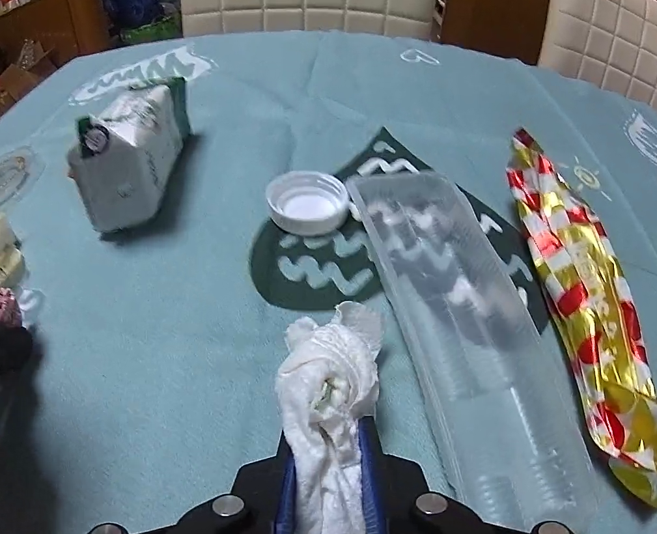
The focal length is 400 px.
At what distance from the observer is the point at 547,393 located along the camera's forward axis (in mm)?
142

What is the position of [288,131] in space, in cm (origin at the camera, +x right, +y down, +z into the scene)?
(-2.7, -9.4, 26.4)

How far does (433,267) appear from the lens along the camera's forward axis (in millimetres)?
180

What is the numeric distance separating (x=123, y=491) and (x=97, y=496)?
0.01 metres

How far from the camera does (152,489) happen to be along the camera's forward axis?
114 mm

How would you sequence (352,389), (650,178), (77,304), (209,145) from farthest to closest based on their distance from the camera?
(650,178), (209,145), (77,304), (352,389)

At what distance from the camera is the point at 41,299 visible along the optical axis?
16.7 centimetres

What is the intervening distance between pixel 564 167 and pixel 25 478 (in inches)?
14.68

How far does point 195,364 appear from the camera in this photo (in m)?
0.15

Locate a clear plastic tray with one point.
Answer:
(465, 316)

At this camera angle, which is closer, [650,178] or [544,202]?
[544,202]

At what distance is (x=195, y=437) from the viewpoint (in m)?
0.13

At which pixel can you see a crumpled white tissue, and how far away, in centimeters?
(332, 400), 10.6 centimeters

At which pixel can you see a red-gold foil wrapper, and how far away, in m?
[589,303], 0.147 m

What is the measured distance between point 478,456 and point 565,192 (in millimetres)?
156

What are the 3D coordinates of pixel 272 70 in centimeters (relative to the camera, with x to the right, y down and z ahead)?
(-5.2, -18.9, 34.6)

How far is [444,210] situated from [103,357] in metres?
0.17

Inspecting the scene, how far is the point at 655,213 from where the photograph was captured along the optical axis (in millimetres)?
241

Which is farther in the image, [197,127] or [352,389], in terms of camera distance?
[197,127]

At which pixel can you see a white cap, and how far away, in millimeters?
(307, 203), 205 millimeters

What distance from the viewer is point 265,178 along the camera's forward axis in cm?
22.7
